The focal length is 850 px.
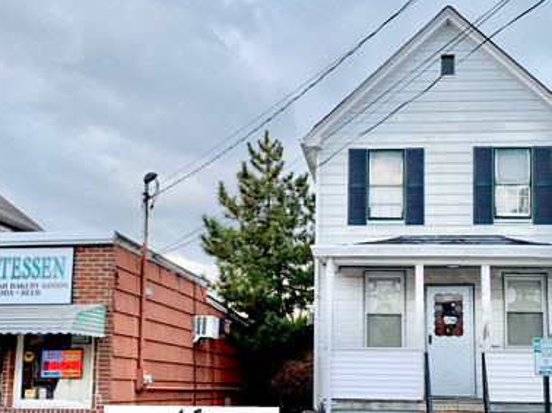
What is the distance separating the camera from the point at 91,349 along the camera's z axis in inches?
558

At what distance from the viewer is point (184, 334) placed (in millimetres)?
18671

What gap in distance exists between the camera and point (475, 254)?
15.7m

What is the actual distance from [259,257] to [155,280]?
31.3 feet

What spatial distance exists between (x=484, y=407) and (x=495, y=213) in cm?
449

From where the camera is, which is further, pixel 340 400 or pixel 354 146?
pixel 354 146

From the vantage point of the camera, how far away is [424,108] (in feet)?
61.3

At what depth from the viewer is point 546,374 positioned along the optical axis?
10.7m

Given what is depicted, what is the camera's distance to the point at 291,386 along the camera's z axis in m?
22.5

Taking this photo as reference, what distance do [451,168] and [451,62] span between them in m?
2.39

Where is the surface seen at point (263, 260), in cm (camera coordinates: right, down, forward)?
(-37, 163, 2567)

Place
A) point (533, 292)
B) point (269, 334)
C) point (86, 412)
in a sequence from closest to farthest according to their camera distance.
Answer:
point (86, 412) < point (533, 292) < point (269, 334)

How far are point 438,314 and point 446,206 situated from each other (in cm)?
237

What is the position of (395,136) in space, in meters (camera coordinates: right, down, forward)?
(2.60, -1.53, 18.62)

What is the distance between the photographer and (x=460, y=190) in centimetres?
1812

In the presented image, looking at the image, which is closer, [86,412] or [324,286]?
[86,412]

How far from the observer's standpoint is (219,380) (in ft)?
72.5

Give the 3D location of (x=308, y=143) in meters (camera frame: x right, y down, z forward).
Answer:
(0.73, -1.36, 18.71)

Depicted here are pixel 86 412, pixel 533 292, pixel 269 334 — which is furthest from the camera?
pixel 269 334

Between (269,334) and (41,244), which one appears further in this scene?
(269,334)

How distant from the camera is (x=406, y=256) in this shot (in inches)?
627

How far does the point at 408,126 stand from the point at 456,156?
1.25 metres

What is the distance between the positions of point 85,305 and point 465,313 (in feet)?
25.3
